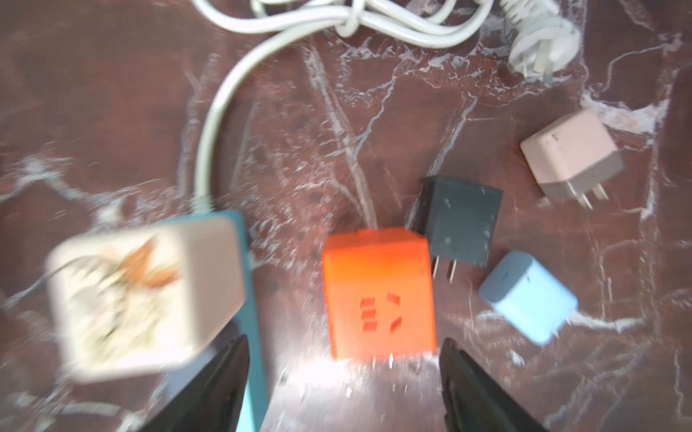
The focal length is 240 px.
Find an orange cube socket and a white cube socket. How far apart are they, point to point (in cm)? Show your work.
Orange cube socket: at (376, 263), depth ≈ 13.2 cm
White cube socket: at (147, 288), depth ≈ 10.1 cm
Difference in the image plane ≈ 10.0 cm
Depth difference = 13.2 - 10.1 = 3.1 cm
Straight-line distance = sqrt(difference in the image plane^2 + depth difference^2) = sqrt(10.0^2 + 3.1^2) = 10.5 cm
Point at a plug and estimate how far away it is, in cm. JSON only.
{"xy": [570, 152], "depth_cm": 16.1}
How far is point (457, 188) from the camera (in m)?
0.16
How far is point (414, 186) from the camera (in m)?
0.19
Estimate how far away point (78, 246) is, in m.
0.10
